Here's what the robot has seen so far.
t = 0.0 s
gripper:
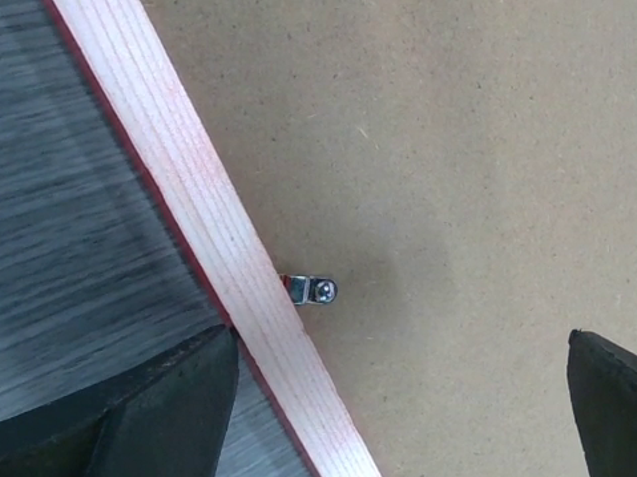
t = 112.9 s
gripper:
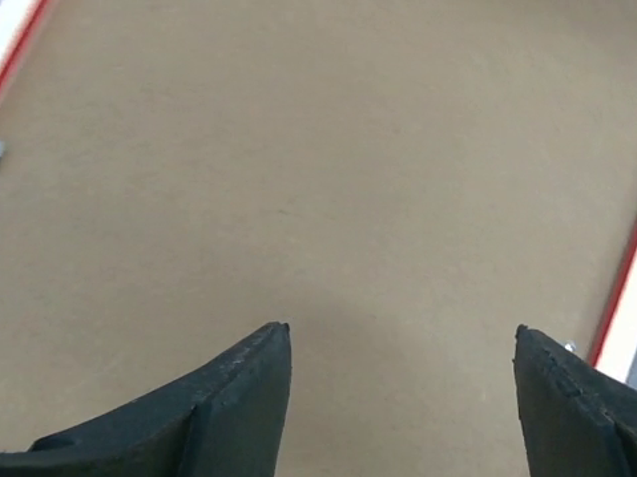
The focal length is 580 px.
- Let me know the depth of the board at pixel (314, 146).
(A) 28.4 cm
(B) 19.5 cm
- A
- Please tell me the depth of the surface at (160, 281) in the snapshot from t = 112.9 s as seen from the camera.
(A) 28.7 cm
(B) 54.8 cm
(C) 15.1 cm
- A
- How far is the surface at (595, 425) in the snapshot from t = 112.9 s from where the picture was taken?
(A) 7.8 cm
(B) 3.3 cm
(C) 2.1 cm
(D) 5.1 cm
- A
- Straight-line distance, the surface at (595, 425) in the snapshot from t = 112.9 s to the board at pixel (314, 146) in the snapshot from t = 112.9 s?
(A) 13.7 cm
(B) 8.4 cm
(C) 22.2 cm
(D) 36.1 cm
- C
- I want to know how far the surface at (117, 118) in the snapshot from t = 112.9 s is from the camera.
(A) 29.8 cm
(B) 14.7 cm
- A
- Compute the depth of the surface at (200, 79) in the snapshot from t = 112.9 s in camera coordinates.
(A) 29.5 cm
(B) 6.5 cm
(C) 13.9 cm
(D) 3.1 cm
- A
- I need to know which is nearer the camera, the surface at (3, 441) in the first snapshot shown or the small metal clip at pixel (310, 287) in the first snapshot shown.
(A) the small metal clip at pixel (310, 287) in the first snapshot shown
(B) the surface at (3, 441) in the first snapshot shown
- B
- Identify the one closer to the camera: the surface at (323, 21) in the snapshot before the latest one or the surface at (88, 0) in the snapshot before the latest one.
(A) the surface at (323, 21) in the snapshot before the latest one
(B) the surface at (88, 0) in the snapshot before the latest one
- B
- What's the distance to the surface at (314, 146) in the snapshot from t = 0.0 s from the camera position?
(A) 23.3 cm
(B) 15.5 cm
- B
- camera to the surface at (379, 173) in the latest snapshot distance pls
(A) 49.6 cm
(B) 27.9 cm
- B
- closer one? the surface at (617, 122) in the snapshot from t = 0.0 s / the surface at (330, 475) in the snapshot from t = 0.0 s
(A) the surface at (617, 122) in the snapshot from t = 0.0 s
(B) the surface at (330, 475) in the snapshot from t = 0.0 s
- B
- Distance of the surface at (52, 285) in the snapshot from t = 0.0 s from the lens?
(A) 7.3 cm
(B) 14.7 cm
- B
